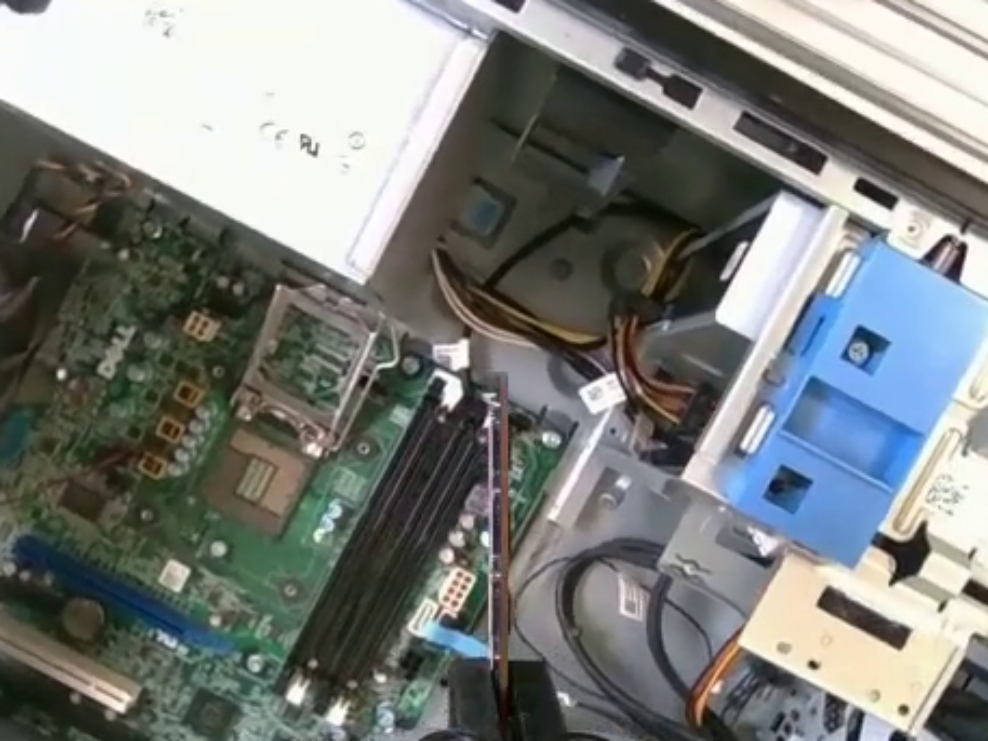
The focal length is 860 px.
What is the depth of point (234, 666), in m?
0.398
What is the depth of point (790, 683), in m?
0.399
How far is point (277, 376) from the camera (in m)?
0.385
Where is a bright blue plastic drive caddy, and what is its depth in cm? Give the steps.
Location: (850, 392)
Edges: (777, 532), (926, 269)
Size in pixels = √((926 - 777)² + (532 - 269)²) = 302 px
Real size ≈ 8.1 cm
Depth = focal length · real size / size in pixels = 860 · 8.1 / 302 = 23.1 cm
